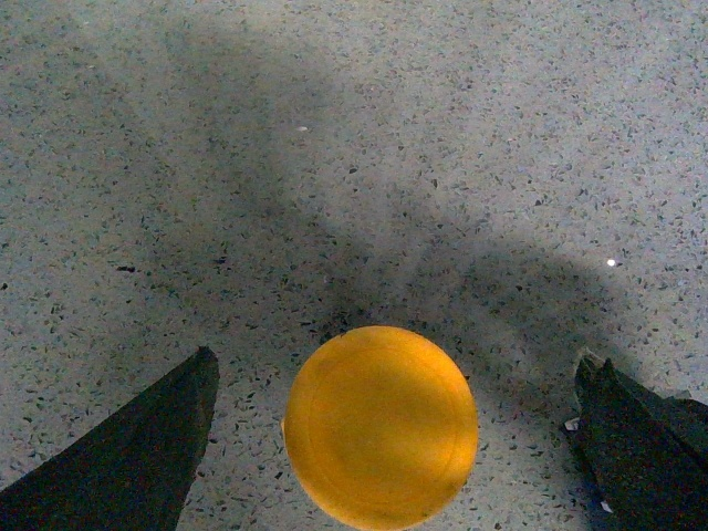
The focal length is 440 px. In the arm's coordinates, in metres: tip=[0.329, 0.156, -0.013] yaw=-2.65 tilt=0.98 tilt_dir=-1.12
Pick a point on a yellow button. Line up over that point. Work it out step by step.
Yellow button: pixel (382, 425)
Spot straight below the gripper: (392, 364)
Gap right in the picture ≈ -0.005 m
Gap up in the picture ≈ -0.016 m
Picture right, in the arm's axes = (cos(yaw), sin(yaw)) = (cos(-2.65), sin(-2.65)) = (-0.882, -0.472)
Picture up, in the arm's axes = (-sin(yaw), cos(yaw)) = (0.472, -0.882)
Move = gap right * picture right + gap up * picture up = -0.005 * (-0.882, -0.472) + (-0.016) * (0.472, -0.882) = (-0.003, 0.016) m
Target = tip + move = (0.329, 0.156) + (-0.003, 0.016) = (0.326, 0.172) m
Distance to move = sqrt((-0.003)^2 + 0.016^2) = 0.016 m
Lined up already (within 0.02 m)? 0.016 < 0.02, so yes
